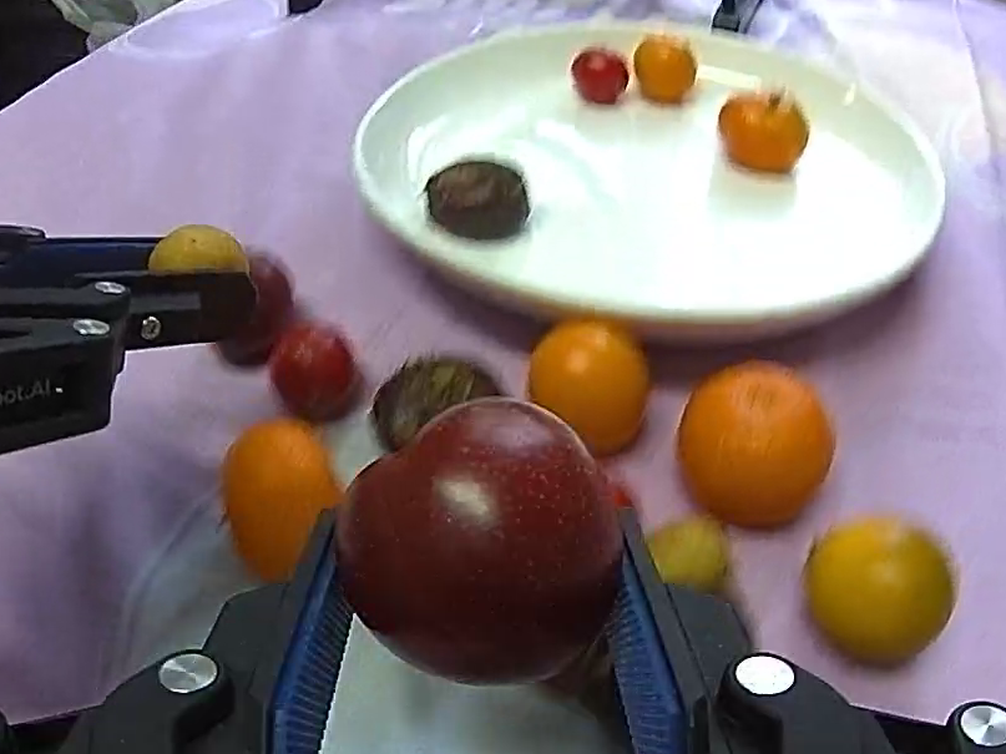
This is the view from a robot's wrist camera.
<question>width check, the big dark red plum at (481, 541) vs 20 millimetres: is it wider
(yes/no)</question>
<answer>Yes</answer>
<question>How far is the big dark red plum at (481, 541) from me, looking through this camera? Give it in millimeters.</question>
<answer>94 millimetres</answer>
